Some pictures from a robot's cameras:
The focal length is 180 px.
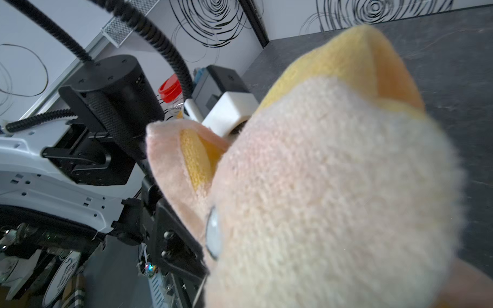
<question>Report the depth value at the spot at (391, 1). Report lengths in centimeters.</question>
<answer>It's roughly 46.3 centimeters from the lens.</answer>
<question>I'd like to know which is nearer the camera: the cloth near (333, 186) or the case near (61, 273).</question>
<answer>The cloth, it seems.</answer>
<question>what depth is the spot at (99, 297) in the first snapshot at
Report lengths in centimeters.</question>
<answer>It's roughly 51.8 centimeters from the lens.</answer>
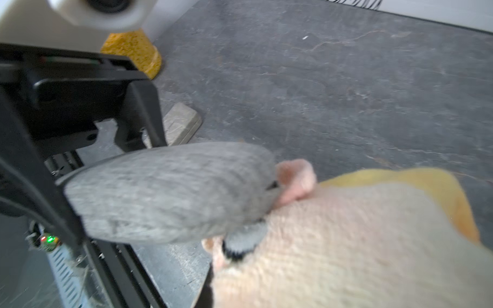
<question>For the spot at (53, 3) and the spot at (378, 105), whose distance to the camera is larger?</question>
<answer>The spot at (378, 105), by depth.</answer>
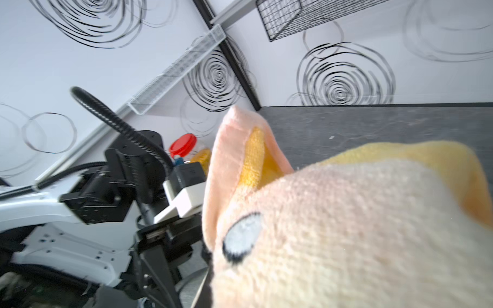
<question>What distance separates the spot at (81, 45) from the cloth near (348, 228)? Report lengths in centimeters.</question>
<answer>Estimated: 81.0 centimeters.</answer>
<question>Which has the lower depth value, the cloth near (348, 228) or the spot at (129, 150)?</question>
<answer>Pretty sure it's the cloth near (348, 228).</answer>
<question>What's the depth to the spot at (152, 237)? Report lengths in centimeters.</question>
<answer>Estimated at 21.1 centimeters.</answer>
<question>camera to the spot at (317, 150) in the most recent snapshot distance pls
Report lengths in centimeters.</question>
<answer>It's about 56.9 centimeters away.</answer>
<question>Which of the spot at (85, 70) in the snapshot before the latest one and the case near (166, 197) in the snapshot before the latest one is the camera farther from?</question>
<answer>That's the spot at (85, 70) in the snapshot before the latest one.</answer>
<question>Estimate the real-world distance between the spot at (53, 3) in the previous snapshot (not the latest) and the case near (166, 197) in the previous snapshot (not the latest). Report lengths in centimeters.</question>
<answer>It's about 8.2 centimeters.</answer>
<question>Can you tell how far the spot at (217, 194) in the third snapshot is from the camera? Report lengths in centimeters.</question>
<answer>Its depth is about 8.6 centimeters.</answer>
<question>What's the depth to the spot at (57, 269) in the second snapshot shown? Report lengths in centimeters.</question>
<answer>The depth is 32.8 centimeters.</answer>
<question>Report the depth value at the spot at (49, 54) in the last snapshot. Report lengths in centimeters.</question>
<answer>It's 50.1 centimeters away.</answer>
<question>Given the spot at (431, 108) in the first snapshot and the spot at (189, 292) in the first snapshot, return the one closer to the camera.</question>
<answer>The spot at (431, 108) in the first snapshot is closer to the camera.</answer>
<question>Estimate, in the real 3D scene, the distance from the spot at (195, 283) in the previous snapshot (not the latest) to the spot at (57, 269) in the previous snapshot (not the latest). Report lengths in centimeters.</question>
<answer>Just about 28.4 centimeters.</answer>
